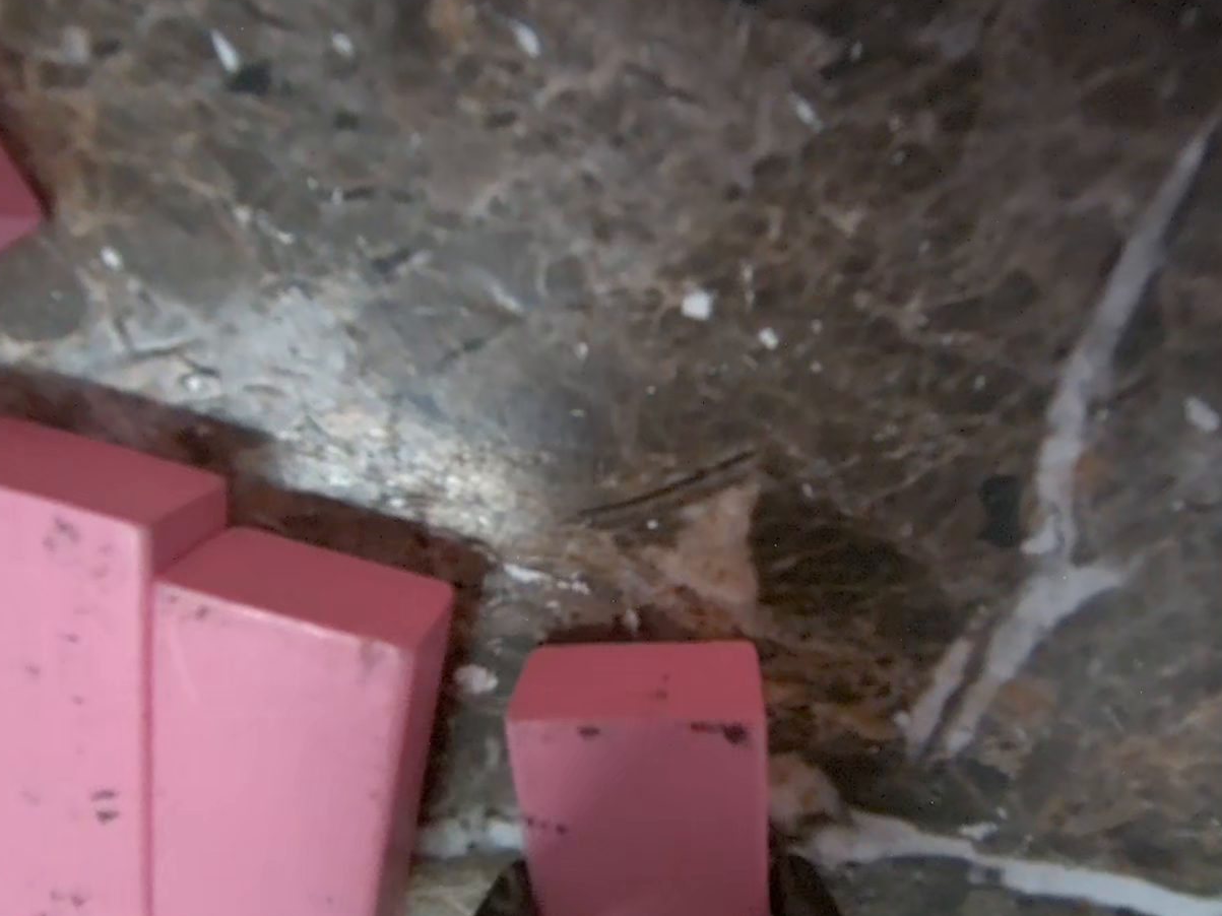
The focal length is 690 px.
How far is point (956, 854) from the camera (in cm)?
9.6
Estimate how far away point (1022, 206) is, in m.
0.069
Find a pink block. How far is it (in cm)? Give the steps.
Pixel: (638, 824)
Endpoints: (528, 872), (768, 865)
Size in pixels = sqrt((768 - 528)^2 + (872 - 865)^2) = 240 px
Actual size: about 2.8 cm
Depth = focal length * actual size / size in pixels = 690 * 2.8 / 240 = 8.0 cm
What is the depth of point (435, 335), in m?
0.077
